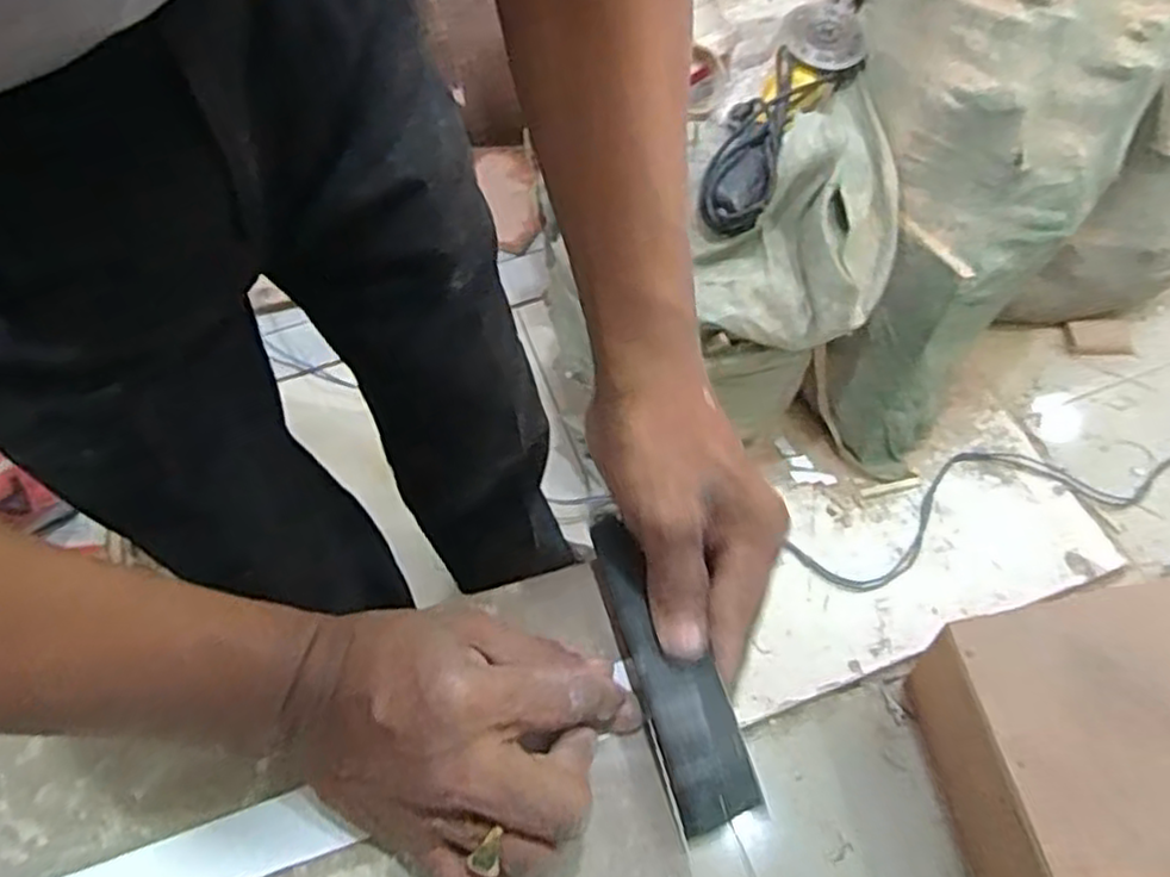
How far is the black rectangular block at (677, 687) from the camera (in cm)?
35.2
